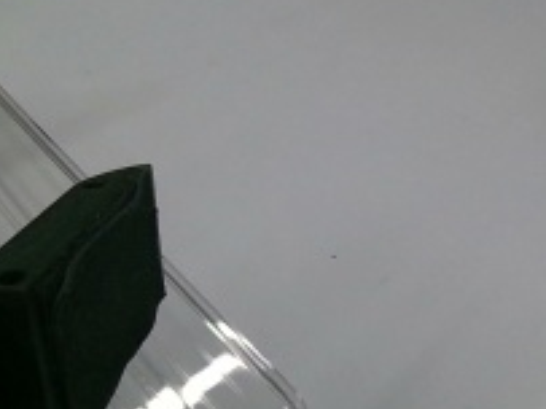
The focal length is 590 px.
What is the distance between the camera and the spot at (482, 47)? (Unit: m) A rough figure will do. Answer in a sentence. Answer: The camera sees the spot at (482, 47) at a depth of 0.35 m.
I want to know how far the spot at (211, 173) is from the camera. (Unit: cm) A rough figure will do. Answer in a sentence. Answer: The spot at (211, 173) sits 27 cm from the camera.
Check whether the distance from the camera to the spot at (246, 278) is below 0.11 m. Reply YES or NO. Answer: NO.
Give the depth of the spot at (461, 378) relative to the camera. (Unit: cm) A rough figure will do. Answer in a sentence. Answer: The z-distance from the camera to the spot at (461, 378) is 20 cm.
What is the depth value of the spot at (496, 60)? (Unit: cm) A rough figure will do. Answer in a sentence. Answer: Along the camera's viewing axis, the spot at (496, 60) is 34 cm out.
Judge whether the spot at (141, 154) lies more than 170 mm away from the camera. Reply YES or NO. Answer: YES.
